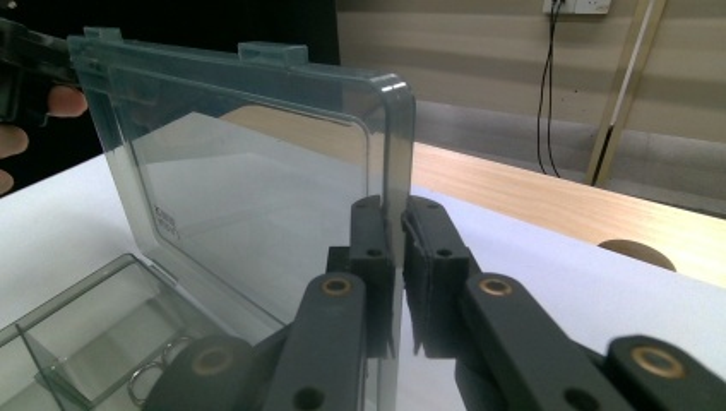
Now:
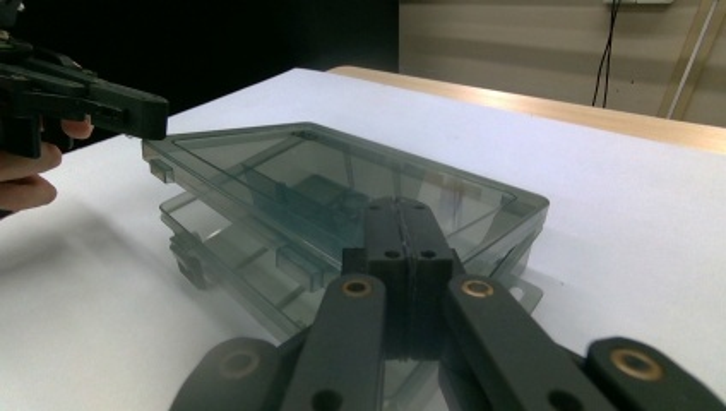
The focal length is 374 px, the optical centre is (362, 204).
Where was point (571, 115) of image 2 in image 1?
[483, 179]
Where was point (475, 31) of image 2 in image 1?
[419, 40]
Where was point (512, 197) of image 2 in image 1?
out of view
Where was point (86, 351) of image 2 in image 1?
out of view
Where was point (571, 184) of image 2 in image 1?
hidden
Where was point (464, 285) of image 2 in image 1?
on the gripper
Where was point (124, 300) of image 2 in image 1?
out of view
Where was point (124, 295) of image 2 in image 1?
out of view
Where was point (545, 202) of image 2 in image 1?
out of view
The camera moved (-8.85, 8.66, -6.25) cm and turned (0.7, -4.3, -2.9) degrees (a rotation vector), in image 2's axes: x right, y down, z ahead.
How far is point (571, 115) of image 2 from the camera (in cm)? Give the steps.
Same point in image 1: (483, 179)
Lens distortion: small
With the camera's turn undone = (483, 179) rotated by (-0.7, 4.3, 2.9) degrees = (516, 190)
Shift in y = 190 − 115 = 75 px
Pixels from centre = 190 − 204 = -14 px
Depth = (focal length × move down − pixels from centre × move ahead) / shift = (374 × 8.66 − (-14) × (-6.25)) / 75 = (3238.84 − 87.5) / 75 = 3151.34 / 75 = 42.0 cm
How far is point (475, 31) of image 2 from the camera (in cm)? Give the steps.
Same point in image 1: (419, 40)
Lens distortion: small
With the camera's turn undone = (419, 40) rotated by (-0.7, 4.3, 2.9) degrees = (456, 47)
Shift in x = 456 − 475 = -19 px
Pixels from centre = 456 − 362 = 94 px
Depth = (focal length × move right − pixels from centre × move ahead) / shift = (374 × (-8.85) − 94 × (-6.25)) / (-19) = (-3309.9 − (-587.5)) / (-19) = -2722.4 / (-19) = 143.3 cm
